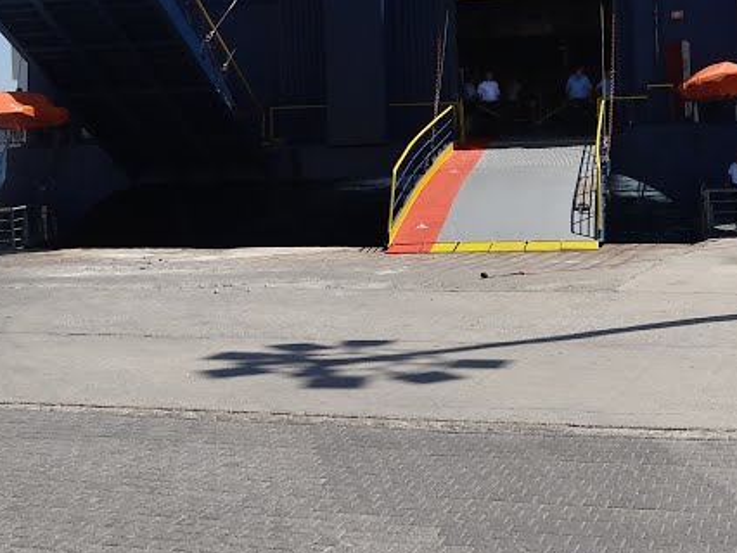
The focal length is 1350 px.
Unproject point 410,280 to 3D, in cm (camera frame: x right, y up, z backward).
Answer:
(47, -4, -1508)

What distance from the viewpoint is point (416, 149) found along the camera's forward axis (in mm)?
22756

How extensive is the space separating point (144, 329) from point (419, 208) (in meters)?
8.33

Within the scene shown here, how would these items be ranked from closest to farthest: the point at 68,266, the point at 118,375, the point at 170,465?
the point at 170,465, the point at 118,375, the point at 68,266

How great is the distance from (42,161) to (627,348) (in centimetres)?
1572

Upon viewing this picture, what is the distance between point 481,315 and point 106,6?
9552 millimetres

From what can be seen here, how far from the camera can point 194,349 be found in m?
10.9

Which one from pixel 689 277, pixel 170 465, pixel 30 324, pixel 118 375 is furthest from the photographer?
pixel 689 277

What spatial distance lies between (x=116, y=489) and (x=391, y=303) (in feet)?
21.8

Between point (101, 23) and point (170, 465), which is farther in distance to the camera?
point (101, 23)

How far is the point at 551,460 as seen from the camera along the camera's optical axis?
282 inches

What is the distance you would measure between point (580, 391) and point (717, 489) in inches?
94.3

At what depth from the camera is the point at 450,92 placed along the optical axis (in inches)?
924

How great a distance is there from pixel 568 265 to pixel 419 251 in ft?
8.05

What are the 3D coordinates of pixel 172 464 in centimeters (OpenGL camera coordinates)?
(-104, -98, -731)

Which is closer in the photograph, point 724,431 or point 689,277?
point 724,431

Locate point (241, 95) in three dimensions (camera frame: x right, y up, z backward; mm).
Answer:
(-2215, 3143, -23373)

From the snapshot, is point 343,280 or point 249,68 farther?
point 249,68

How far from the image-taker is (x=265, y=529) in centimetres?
610

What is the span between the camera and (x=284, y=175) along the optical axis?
23499mm

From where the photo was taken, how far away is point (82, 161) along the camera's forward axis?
23772 mm

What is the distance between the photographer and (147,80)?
69.6 ft

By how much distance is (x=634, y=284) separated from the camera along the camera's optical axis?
1430 cm
